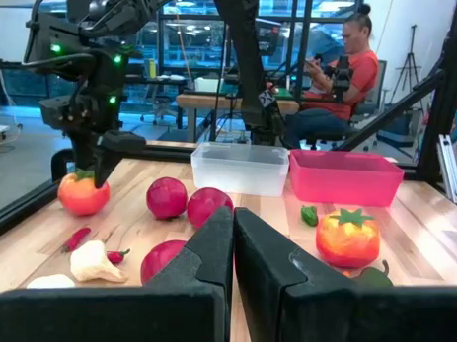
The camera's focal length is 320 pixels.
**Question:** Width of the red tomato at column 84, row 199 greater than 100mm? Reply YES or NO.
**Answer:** NO.

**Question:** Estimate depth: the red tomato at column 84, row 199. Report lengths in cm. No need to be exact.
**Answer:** 49cm.

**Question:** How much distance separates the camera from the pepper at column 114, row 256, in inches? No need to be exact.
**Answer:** 15in.

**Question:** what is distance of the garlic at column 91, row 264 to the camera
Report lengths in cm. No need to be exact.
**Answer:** 35cm.

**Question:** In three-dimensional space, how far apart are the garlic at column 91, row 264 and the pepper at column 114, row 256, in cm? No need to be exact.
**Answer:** 4cm.

